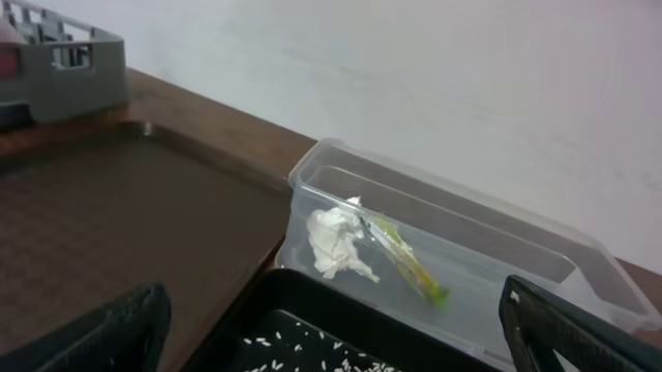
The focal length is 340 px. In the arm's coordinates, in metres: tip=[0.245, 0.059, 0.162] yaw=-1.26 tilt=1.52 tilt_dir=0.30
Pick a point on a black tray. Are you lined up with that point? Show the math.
Black tray: at (283, 300)
Going straight down, the gripper lands: below the image
Offset right in the image: about -0.002 m
Offset up in the image: about 0.140 m
Image right, in the arm's axes = (cos(yaw), sin(yaw)) = (cos(-1.26), sin(-1.26)) = (0.306, -0.952)
Image up, in the arm's axes = (-sin(yaw), cos(yaw)) = (0.952, 0.306)
Move = offset right * image right + offset up * image up = -0.002 * (0.306, -0.952) + 0.140 * (0.952, 0.306) = (0.133, 0.045) m
New position = tip + move = (0.245, 0.059) + (0.133, 0.045) = (0.378, 0.104) m
Length of the move = sqrt(0.133^2 + 0.045^2) = 0.140 m
Lined up (within 0.02 m)? 0.140 >= 0.02, so no
